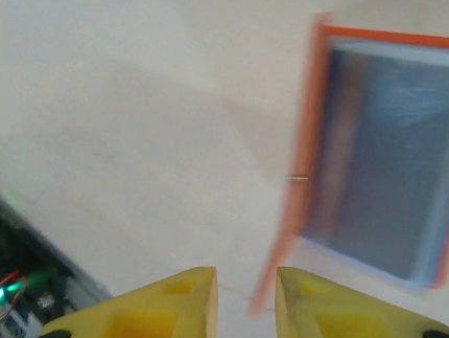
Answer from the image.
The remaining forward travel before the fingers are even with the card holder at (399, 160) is 8.1 cm.
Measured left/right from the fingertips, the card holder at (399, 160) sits 6.5 cm right.
